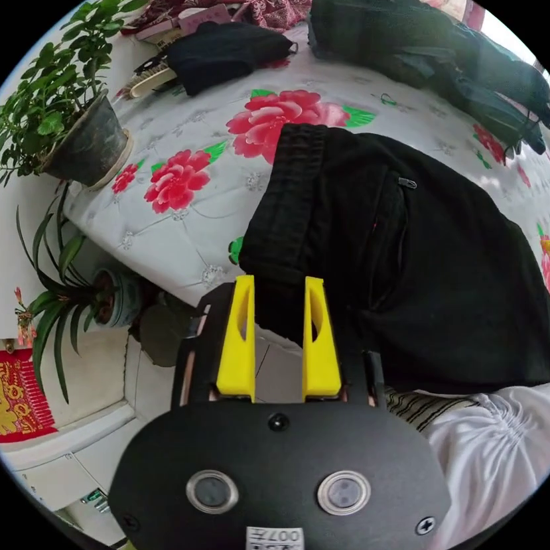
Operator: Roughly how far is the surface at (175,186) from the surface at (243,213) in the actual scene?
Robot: 14.0 centimetres.
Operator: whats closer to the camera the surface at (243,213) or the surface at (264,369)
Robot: The surface at (243,213).
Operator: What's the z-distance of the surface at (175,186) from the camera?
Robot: 26.1 centimetres.
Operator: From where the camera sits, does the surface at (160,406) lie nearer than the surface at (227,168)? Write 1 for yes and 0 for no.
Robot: 0
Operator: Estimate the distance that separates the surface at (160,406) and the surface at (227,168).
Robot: 171.0 centimetres.
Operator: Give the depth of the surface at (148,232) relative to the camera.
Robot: 25.5 centimetres.
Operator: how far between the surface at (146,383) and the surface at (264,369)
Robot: 105.4 centimetres.
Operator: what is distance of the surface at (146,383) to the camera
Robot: 115.8 centimetres.
